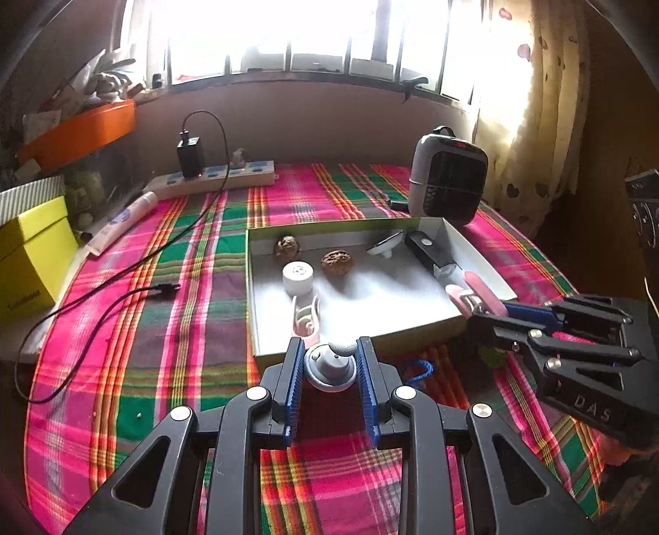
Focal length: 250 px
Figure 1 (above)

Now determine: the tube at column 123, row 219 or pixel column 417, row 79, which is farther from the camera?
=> Measured from the camera, the farther of the tube at column 123, row 219 and pixel column 417, row 79 is pixel column 417, row 79.
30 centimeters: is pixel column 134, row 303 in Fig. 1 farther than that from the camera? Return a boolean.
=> False
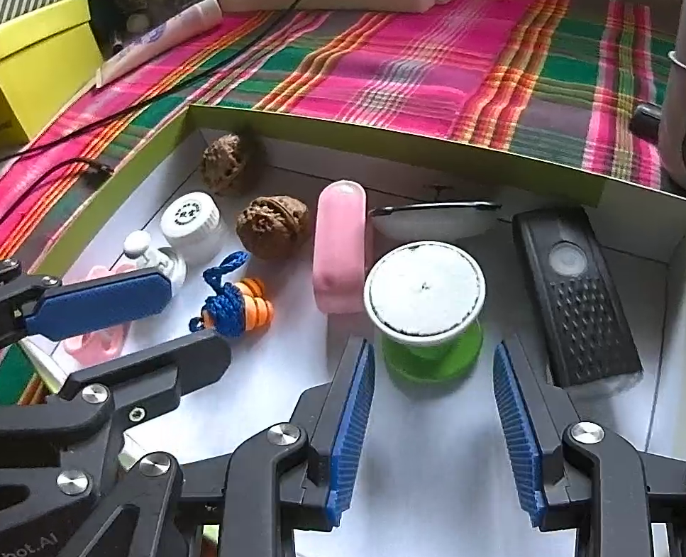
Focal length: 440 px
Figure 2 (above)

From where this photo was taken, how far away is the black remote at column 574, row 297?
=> The black remote at column 574, row 297 is at a depth of 11.6 centimeters.
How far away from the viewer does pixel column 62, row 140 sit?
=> In camera coordinates, pixel column 62, row 140 has a depth of 31.6 centimeters.
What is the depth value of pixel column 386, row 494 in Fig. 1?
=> Pixel column 386, row 494 in Fig. 1 lies at roughly 11.1 centimeters from the camera.
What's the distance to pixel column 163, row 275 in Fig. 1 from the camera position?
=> The distance from the camera to pixel column 163, row 275 in Fig. 1 is 23.3 centimeters.
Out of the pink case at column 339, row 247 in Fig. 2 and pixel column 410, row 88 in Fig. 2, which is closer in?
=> When the pink case at column 339, row 247 in Fig. 2 and pixel column 410, row 88 in Fig. 2 are compared by distance to the camera, the closer is the pink case at column 339, row 247 in Fig. 2.
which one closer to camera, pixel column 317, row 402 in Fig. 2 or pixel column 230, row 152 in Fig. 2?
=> In the comparison between pixel column 317, row 402 in Fig. 2 and pixel column 230, row 152 in Fig. 2, the closer to the camera is pixel column 317, row 402 in Fig. 2.
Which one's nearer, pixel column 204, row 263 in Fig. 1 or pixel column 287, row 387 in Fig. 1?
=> Of pixel column 204, row 263 in Fig. 1 and pixel column 287, row 387 in Fig. 1, the one in front from the camera's view is pixel column 287, row 387 in Fig. 1.
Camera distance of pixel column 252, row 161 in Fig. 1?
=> Pixel column 252, row 161 in Fig. 1 lies at roughly 52.4 centimeters from the camera.
